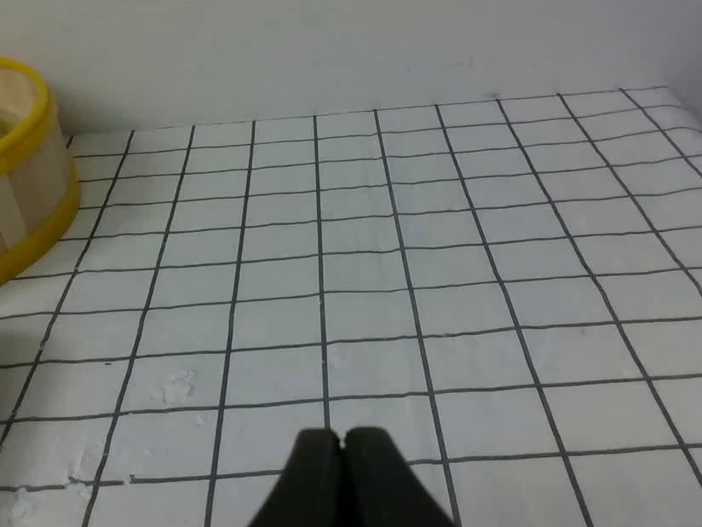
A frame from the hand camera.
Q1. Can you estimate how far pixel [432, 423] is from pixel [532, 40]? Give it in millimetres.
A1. Around 366 mm.

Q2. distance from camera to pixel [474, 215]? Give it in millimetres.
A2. Around 488 mm.

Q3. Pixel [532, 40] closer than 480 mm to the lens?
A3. Nope.

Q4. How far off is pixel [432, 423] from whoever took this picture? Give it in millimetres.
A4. Around 342 mm.

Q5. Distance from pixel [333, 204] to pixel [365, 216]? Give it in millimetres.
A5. Around 26 mm.

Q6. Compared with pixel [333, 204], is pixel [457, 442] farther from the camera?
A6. Nope.

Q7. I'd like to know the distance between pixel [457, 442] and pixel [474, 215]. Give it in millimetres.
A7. Around 190 mm.

